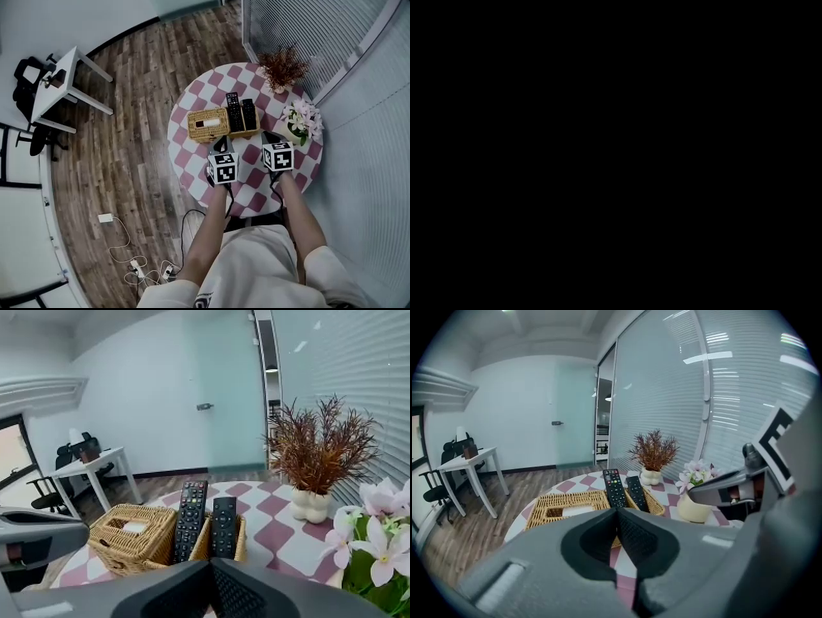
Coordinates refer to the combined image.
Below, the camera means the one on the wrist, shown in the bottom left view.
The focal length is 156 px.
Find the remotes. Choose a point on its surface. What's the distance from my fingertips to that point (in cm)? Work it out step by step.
Where the fingertips would meet: at (203, 558), depth ≈ 10.7 cm
Remotes: at (191, 519), depth ≈ 27.0 cm
Ahead = object depth - fingertip depth = 27.0 - 10.7 = 16.3 cm
Right of the fingertips ≈ -3.0 cm
Down from the fingertips ≈ 0.9 cm
Total distance = √(ahead² + right² + down²) = √(16.3² + (-3.0)² + 0.9²) = 16.6 cm
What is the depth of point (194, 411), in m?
2.067
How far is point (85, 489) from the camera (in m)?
2.496
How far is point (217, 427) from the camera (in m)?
2.127
